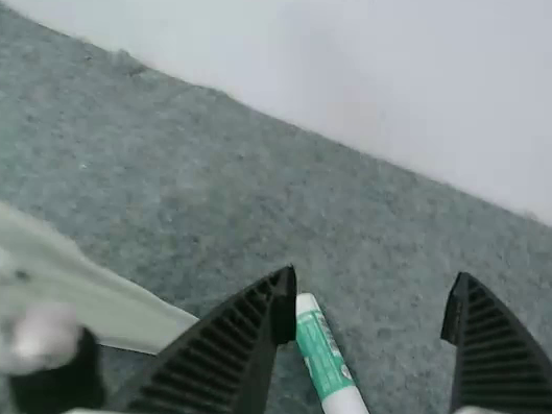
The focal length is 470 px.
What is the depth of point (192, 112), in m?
0.414
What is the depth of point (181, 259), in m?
0.301
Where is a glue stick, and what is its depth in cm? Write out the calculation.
Location: (327, 361)
Endpoints: (310, 375), (343, 361)
Span in the image = √((343 - 310)² + (375 - 361)²) = 36 px
Real span ≈ 1.9 cm
Distance from the camera = focal length × real span / span in the image = 470 × 1.9 / 36 = 24.8 cm
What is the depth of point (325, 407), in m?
0.235
